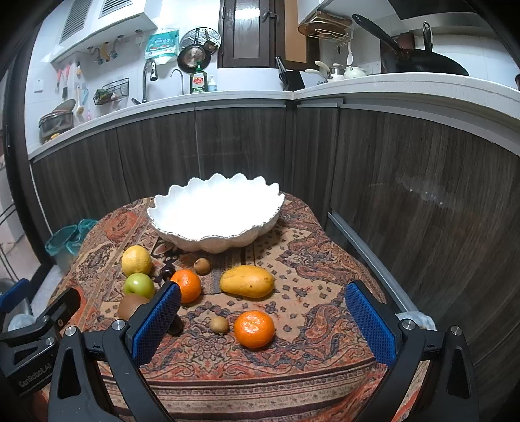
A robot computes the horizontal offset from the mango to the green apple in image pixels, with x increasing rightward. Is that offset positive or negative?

negative

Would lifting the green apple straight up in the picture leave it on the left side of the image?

yes

